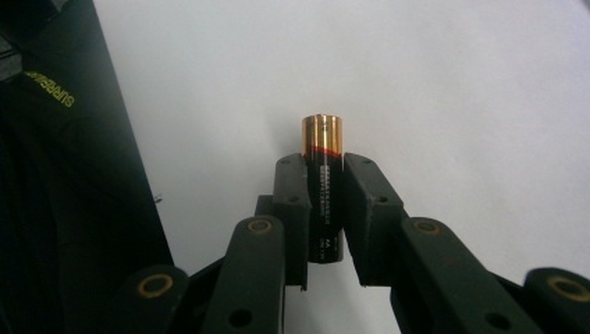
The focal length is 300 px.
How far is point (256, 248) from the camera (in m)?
0.06
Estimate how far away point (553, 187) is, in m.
0.13
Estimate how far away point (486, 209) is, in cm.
12.9
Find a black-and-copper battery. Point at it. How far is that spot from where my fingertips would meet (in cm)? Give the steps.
Where the fingertips would meet: at (318, 184), depth ≈ 11.2 cm
Black-and-copper battery: at (322, 125), depth ≈ 9.6 cm
Ahead = object depth − fingertip depth = 9.6 − 11.2 = -1.6 cm
Right of the fingertips ≈ 0.0 cm
Down from the fingertips ≈ -1.9 cm
Distance = √(ahead² + right² + down²) = √((-1.6)² + 0.0² + (-1.9)²) = 2.5 cm
